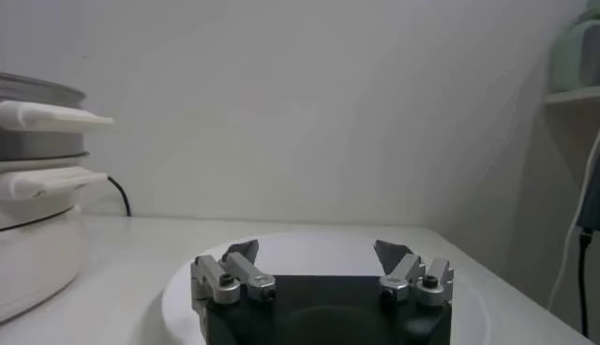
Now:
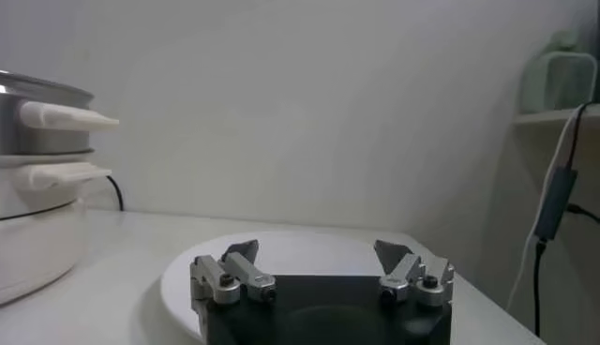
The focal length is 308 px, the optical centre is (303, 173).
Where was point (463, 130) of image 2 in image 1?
[487, 115]
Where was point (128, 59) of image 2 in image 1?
[128, 57]
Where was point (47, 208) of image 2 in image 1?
[36, 219]
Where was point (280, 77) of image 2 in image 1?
[287, 67]
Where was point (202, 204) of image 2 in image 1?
[212, 206]
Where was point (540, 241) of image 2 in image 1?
[583, 232]
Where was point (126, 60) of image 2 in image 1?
[125, 59]
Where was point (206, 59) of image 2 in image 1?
[208, 53]
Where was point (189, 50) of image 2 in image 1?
[190, 44]
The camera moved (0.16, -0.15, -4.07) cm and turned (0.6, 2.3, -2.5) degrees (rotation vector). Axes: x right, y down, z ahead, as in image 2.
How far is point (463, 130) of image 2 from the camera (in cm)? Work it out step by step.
In image 1: (487, 115)
Lens distortion: small
Corrected for the turn = (487, 115) rotated by (-0.6, -2.3, 2.5) degrees = (473, 127)
Parallax in x = 473 − 463 = 10 px
Pixels from centre = 473 − 303 = 170 px
Depth = (focal length × move right − pixels from centre × move ahead) ÷ parallax = (308 × 0.16 − 170 × (-4.07)) ÷ 10 = (49.28 − (-691.9)) ÷ 10 = 741.18 ÷ 10 = 74.1 cm
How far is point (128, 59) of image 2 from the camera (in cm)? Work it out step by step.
In image 1: (128, 57)
Lens distortion: small
Corrected for the turn = (128, 57) rotated by (-0.6, -2.3, 2.5) degrees = (117, 50)
Parallax in x = 117 − 128 = -11 px
Pixels from centre = 117 − 303 = -186 px
Depth = (focal length × move right − pixels from centre × move ahead) ÷ parallax = (308 × 0.16 − (-186) × (-4.07)) ÷ (-11) = (49.28 − 757.02) ÷ (-11) = -707.74 ÷ (-11) = 64.3 cm
